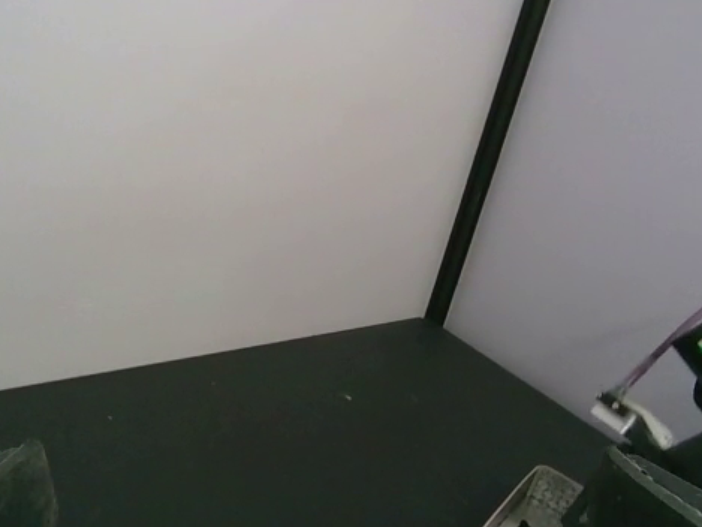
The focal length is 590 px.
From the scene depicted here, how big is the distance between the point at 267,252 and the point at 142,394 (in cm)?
25.1

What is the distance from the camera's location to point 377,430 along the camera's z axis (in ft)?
2.34

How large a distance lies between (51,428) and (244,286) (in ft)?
1.01

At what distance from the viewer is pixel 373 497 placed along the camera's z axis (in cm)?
60.2

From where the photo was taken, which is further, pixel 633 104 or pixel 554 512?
pixel 633 104

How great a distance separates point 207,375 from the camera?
28.97 inches

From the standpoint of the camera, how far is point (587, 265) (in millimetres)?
889

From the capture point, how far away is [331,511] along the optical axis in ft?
1.88

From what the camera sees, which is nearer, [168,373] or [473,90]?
[168,373]

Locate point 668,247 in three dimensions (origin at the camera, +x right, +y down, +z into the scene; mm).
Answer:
(425, -21, 807)

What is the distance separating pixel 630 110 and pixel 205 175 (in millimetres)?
586

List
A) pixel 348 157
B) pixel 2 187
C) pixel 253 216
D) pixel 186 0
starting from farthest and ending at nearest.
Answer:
pixel 348 157, pixel 253 216, pixel 186 0, pixel 2 187

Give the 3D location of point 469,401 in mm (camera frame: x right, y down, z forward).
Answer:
(165, 194, 825)

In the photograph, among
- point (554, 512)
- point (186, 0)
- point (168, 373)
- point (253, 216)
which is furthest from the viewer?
point (253, 216)

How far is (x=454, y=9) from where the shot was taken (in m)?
0.84

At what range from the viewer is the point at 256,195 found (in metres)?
0.76

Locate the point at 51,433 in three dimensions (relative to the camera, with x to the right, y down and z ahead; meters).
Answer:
(-0.304, 0.173, 0.573)

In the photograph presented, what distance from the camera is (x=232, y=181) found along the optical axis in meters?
0.72

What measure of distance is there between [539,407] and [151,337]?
551 millimetres

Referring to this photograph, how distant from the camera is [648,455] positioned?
470 millimetres

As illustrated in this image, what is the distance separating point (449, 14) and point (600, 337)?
1.686ft

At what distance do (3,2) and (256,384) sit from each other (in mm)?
487
